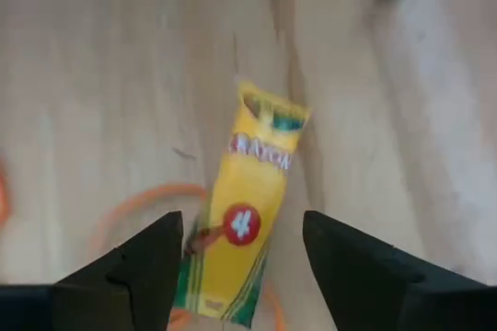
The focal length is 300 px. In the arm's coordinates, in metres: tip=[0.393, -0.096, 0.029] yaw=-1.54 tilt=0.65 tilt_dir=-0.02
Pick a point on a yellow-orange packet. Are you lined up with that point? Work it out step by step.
Yellow-orange packet: pixel (248, 199)
Going straight down, the gripper lands at: (244, 220)
Gap right in the image ≈ 0.001 m
Gap up in the image ≈ 0.007 m
Image right, in the arm's axes = (cos(yaw), sin(yaw)) = (cos(-1.54), sin(-1.54)) = (0.031, -1.000)
Image up, in the arm's axes = (-sin(yaw), cos(yaw)) = (1.000, 0.031)
Move = gap right × image right + gap up × image up = 0.001 × (0.031, -1.000) + 0.007 × (1.000, 0.031) = (0.007, -0.001) m
Target = tip + move = (0.393, -0.096) + (0.007, -0.001) = (0.400, -0.097) m
Distance to move = √(0.007² + (-0.001)²) = 0.007 m
Lined up (within 0.02 m)? 0.007 < 0.02, so yes
